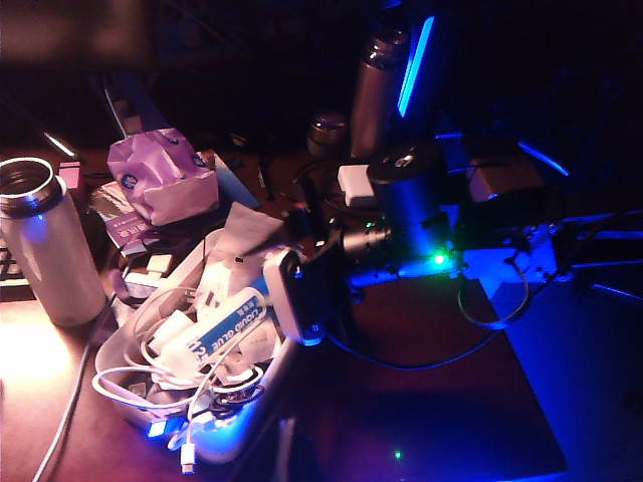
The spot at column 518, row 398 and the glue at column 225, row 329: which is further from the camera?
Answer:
Looks like the spot at column 518, row 398.
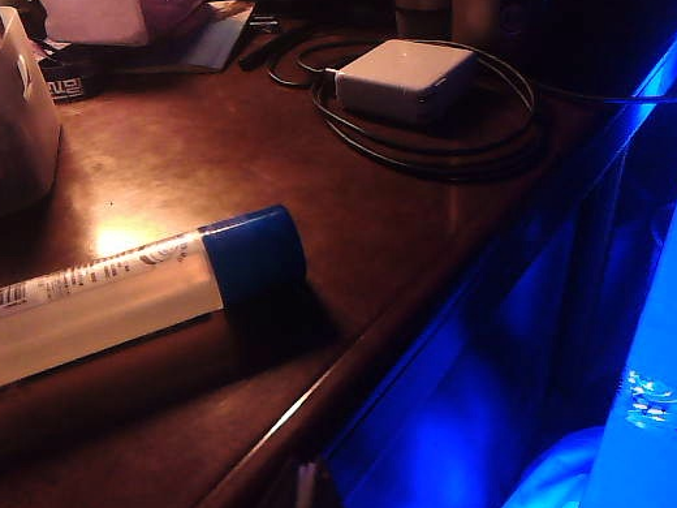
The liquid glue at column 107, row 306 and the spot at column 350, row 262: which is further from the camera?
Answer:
Looks like the spot at column 350, row 262.
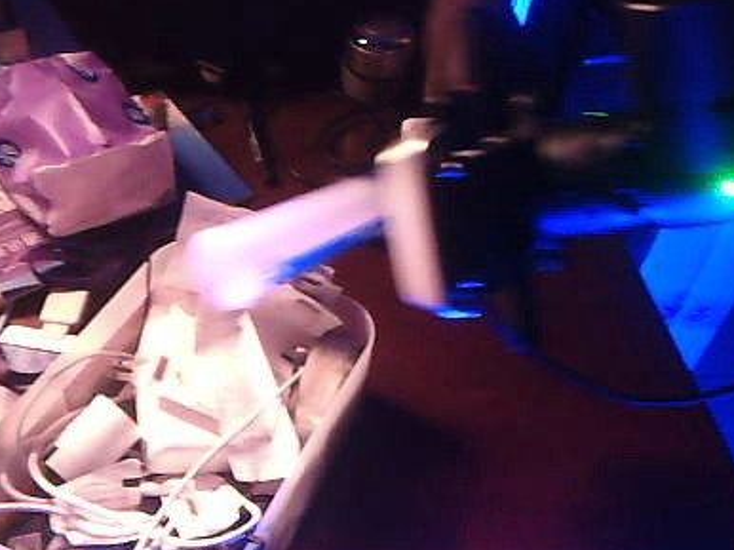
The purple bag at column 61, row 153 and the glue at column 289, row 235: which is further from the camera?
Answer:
Looks like the purple bag.
